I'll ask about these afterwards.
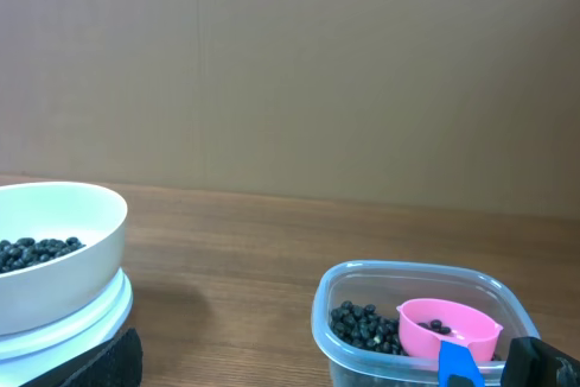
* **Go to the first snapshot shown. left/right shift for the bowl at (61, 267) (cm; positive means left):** +18.6
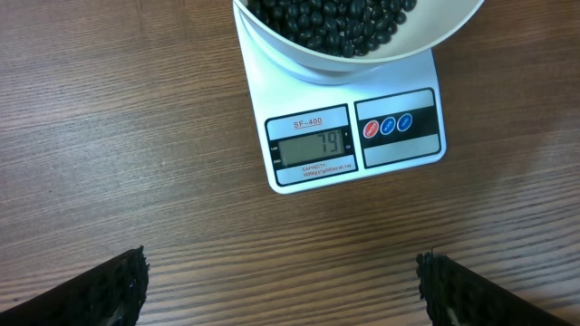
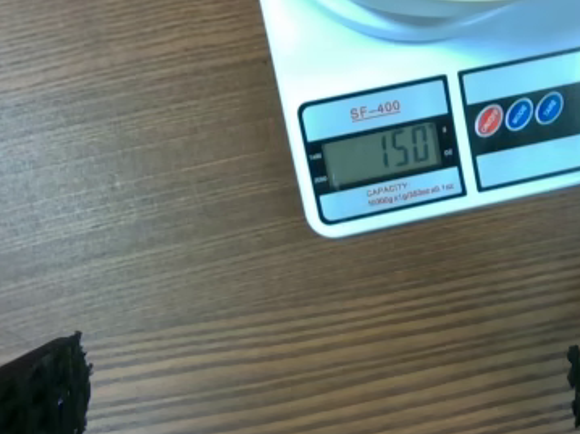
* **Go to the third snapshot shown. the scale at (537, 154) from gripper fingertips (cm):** 17.8
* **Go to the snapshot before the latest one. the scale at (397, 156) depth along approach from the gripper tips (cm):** 15.0
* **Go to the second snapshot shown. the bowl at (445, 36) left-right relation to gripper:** right
